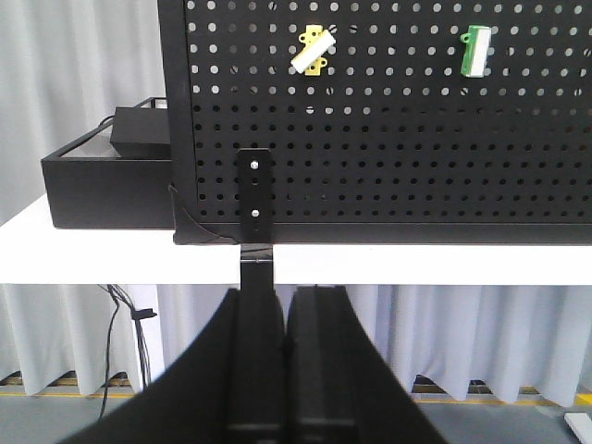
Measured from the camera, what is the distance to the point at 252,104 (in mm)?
384

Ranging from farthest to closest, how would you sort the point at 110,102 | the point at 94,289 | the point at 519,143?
the point at 94,289
the point at 110,102
the point at 519,143

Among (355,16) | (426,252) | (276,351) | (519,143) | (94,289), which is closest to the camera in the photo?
(276,351)

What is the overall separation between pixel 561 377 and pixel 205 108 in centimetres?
140.6

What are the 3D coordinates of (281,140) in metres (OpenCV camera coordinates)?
(-0.003, -0.054, 0.395)

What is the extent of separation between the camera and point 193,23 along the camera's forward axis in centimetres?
36.0

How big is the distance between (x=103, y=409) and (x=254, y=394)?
1.415m

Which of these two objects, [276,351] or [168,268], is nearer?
[276,351]

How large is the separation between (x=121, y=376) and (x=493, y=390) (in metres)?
1.118

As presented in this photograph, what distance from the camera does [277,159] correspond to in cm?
40.2

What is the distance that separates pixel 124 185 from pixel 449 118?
0.997 feet

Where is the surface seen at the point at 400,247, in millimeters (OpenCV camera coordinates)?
(109, 43, 434)

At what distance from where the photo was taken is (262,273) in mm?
404

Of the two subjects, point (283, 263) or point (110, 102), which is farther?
point (110, 102)

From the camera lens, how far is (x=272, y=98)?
15.05 inches

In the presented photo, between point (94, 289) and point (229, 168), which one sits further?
point (94, 289)

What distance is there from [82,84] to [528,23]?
3.280 feet

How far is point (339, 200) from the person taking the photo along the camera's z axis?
0.416 meters

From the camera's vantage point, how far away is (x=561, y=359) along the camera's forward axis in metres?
1.308

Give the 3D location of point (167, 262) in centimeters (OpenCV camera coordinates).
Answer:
(-10.7, 5.5, 41.8)

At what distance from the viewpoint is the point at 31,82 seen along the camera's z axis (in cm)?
105.0

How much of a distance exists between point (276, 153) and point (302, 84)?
0.205 ft

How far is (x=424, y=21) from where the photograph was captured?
0.361 m
